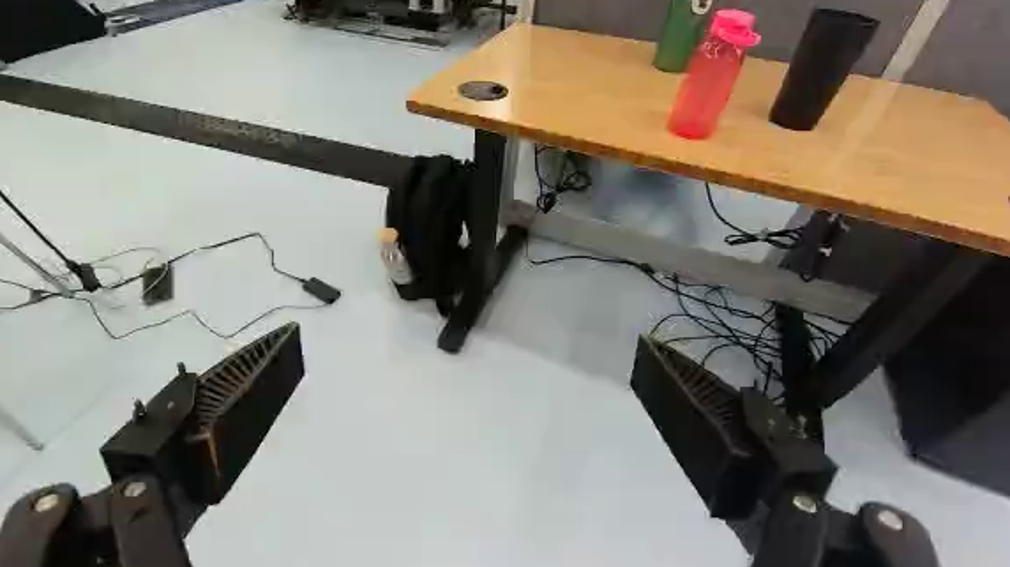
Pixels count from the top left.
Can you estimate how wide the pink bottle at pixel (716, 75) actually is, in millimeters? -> about 72 mm
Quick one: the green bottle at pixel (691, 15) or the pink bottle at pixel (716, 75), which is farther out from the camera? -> the green bottle
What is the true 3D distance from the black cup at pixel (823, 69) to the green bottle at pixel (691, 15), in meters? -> about 0.278 m
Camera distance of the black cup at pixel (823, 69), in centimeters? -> about 63.1 cm
